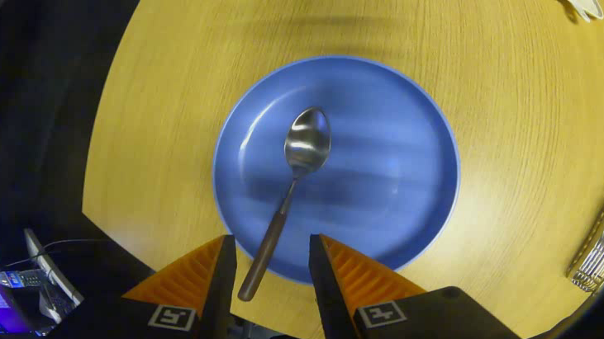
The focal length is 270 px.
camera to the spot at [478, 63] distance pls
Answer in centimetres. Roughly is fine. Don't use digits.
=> nineteen centimetres
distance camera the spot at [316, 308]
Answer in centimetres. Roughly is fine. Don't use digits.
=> twenty-four centimetres
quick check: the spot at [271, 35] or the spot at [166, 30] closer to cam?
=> the spot at [271, 35]
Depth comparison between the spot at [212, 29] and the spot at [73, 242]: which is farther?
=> the spot at [73, 242]
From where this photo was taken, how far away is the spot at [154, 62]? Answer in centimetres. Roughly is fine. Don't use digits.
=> thirty centimetres
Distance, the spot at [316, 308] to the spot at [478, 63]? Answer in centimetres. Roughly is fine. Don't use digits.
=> thirty-one centimetres
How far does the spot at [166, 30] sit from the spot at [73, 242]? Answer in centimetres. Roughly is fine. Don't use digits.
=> seventy-six centimetres
